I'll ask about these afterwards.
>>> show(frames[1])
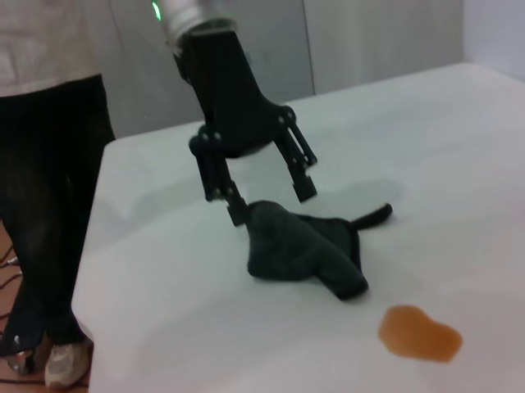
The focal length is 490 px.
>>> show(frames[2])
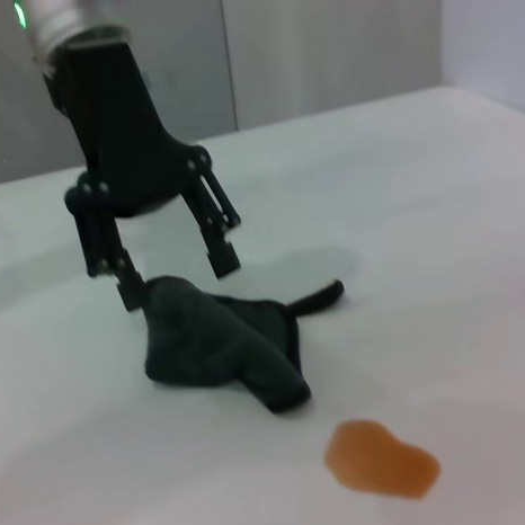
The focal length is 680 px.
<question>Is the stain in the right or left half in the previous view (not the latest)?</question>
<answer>right</answer>
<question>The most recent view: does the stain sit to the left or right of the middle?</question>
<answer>right</answer>
